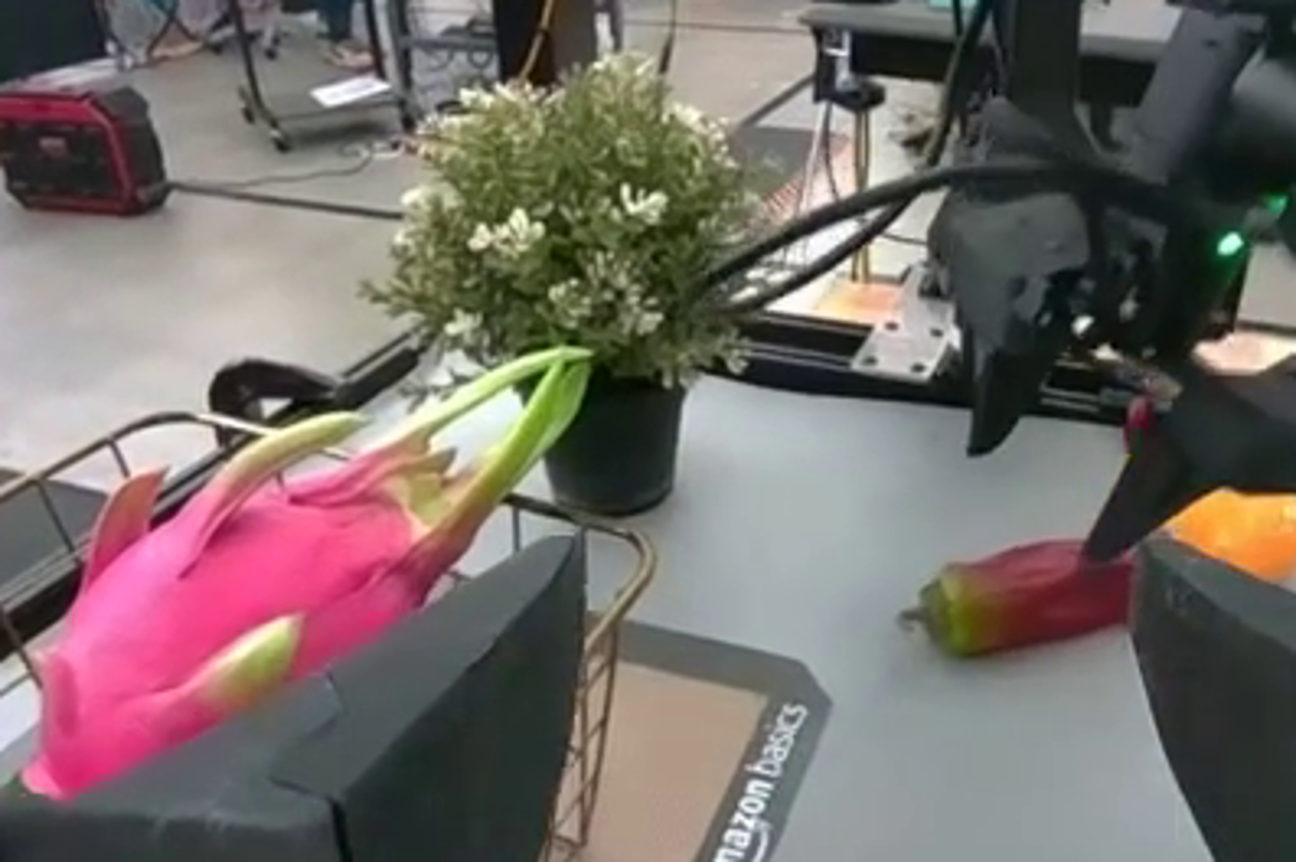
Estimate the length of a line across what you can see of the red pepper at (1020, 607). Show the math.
True size ≈ 4.1 cm
Edges: (1008, 548), (1028, 644)
Size in pixels = √((1028 - 1008)² + (644 - 548)²) = 98 px
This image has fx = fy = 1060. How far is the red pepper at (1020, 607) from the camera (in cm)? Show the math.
Distance from the camera = focal length × true size / size in pixels = 1060 × 4.1 / 98 = 44.3 cm
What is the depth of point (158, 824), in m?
0.043
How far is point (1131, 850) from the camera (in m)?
0.365
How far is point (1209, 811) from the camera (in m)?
0.091
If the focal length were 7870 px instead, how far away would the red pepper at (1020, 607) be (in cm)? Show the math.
Distance from the camera = focal length × true size / size in pixels = 7870 × 4.1 / 98 = 329.3 cm
